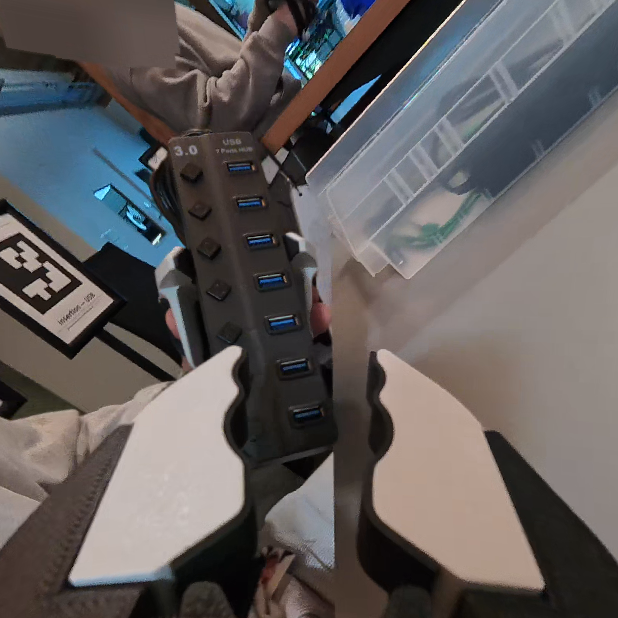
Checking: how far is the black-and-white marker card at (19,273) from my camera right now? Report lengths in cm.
82.8 centimeters
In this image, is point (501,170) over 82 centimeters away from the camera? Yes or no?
No
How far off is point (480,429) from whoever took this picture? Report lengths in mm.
90 millimeters
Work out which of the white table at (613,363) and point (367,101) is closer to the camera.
The white table at (613,363)
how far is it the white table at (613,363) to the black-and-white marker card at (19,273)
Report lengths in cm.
96.3 centimeters
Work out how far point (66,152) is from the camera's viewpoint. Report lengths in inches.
186.0 inches
